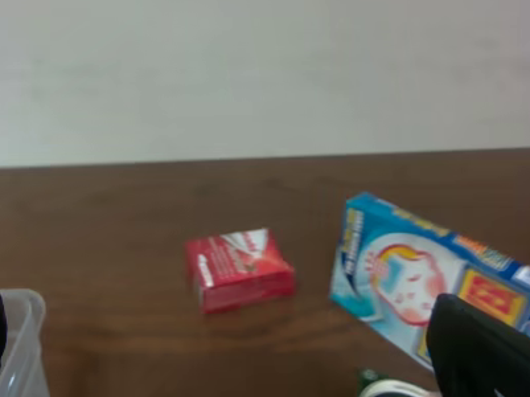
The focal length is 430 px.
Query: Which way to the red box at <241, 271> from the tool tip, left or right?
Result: Right
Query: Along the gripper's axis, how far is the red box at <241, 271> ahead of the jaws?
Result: 23.0 cm
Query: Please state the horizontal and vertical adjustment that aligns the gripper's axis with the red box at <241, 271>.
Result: 2.1 cm to the right / 16.4 cm down
